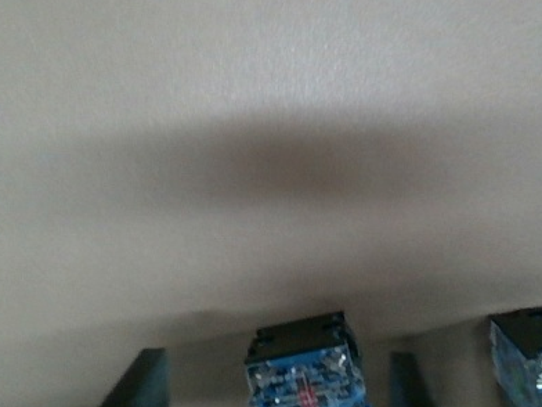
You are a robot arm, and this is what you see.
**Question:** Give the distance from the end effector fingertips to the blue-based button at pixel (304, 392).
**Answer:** 0.3 inches.

